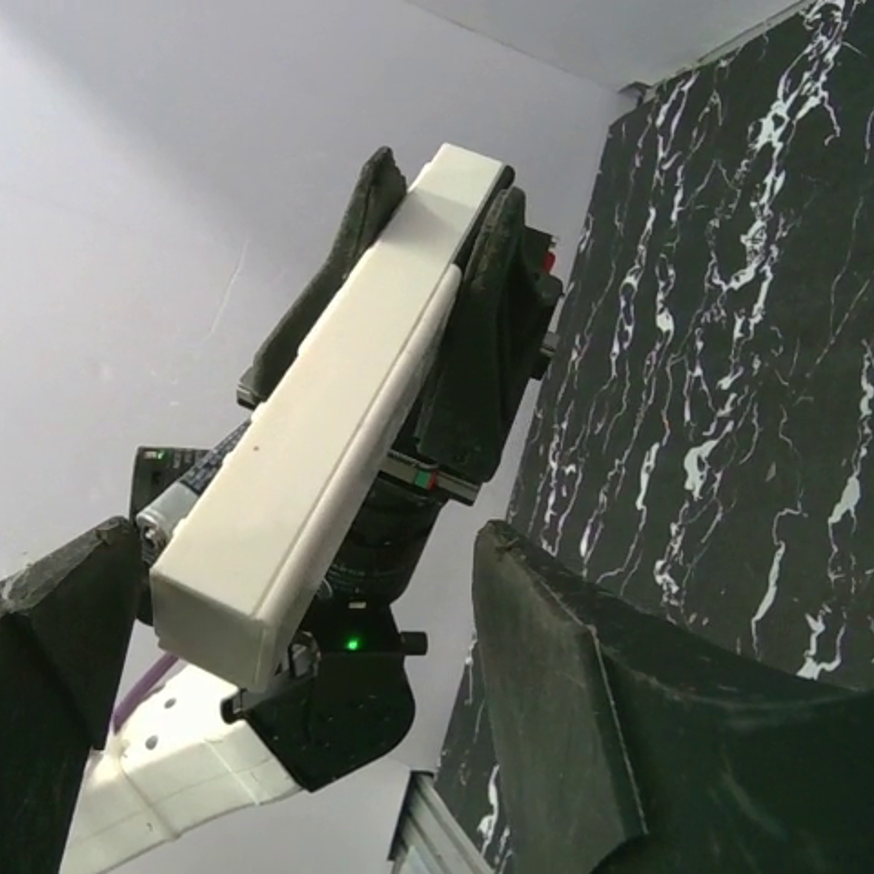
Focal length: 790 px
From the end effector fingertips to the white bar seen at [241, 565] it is 2.7 cm.
